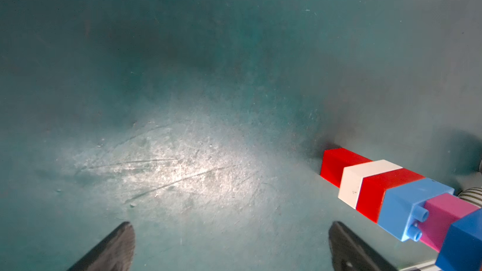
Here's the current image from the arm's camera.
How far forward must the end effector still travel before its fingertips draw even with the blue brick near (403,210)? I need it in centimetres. 4.6cm.
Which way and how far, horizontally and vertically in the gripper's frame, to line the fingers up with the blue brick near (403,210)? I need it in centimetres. 13.3cm right, then 3.5cm down.
